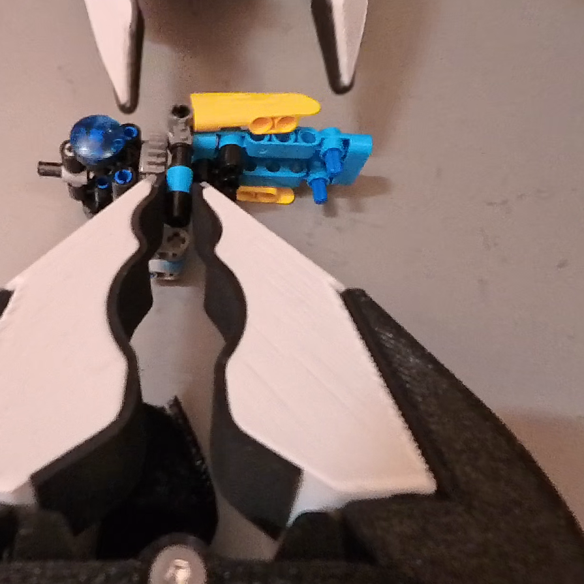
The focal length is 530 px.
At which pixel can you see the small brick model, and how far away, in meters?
[209, 156], 0.157 meters

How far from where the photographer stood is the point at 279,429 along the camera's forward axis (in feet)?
0.243

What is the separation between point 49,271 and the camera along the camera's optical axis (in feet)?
0.300

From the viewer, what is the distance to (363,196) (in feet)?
0.652

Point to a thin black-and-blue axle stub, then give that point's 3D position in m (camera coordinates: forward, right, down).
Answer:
(177, 194), at (0.138, -0.033, -0.028)

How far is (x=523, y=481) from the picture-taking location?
7.5 centimetres
